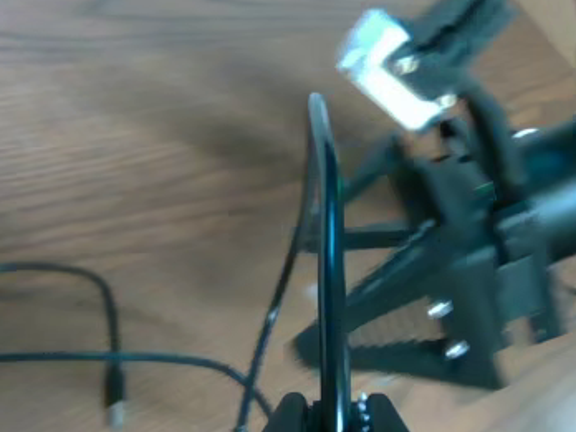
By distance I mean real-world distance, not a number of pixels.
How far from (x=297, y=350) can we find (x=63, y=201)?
0.255 meters

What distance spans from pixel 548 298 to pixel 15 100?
1.323ft

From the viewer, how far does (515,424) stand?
0.436m

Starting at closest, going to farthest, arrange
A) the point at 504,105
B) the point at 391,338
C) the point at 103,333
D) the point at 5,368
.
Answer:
the point at 391,338
the point at 5,368
the point at 103,333
the point at 504,105

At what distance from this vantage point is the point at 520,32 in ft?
2.676

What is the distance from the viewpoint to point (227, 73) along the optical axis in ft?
1.729

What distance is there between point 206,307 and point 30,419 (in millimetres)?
128

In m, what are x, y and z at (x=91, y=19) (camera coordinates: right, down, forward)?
(-0.173, -0.175, 0.501)

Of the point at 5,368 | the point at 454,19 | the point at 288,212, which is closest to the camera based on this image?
the point at 454,19

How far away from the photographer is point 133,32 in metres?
0.512

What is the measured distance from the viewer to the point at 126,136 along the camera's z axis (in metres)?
0.449

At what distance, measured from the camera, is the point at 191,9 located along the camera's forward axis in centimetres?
55.7

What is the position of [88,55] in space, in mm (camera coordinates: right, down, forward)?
(-168, -136, 477)

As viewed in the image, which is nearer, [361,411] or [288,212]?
[361,411]

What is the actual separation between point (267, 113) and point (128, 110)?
5.00 inches

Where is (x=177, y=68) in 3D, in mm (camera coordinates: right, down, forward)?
(-99, -134, 507)

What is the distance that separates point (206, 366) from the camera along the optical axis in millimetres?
373

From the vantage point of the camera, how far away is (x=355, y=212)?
1.535 ft

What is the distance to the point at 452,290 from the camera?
0.171 meters

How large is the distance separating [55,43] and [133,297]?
0.236 metres

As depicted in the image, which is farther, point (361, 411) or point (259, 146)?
point (259, 146)

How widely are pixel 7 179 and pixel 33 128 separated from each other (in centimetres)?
5.0

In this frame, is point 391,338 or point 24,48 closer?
point 391,338
